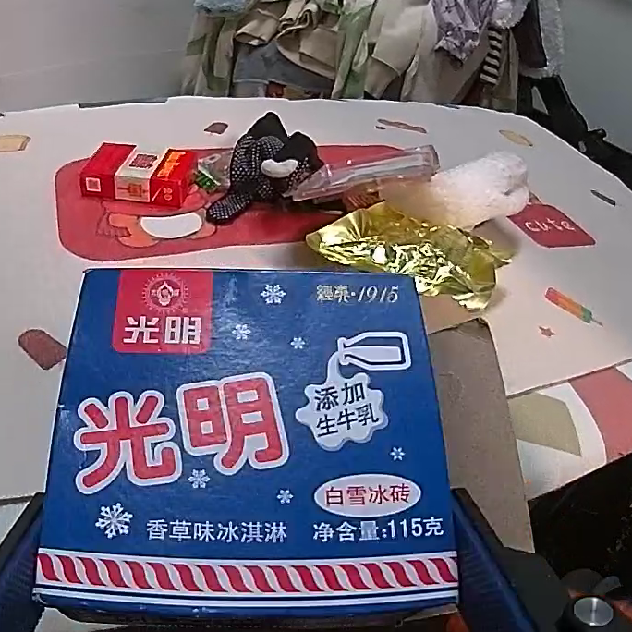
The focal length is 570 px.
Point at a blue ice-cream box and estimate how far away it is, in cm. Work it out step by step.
Pixel: (248, 454)
Edge pixels: (53, 439), (443, 449)
Apparent size = sqrt((443 - 53)^2 + (449 - 439)^2) = 390 px
Actual size: about 8.0 cm
Distance = focal length * actual size / apparent size = 570 * 8.0 / 390 = 11.7 cm
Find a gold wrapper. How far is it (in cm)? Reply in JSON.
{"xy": [447, 261], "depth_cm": 33.5}
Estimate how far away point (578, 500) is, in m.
0.861
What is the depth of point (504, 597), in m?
0.079
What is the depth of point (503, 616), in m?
0.078
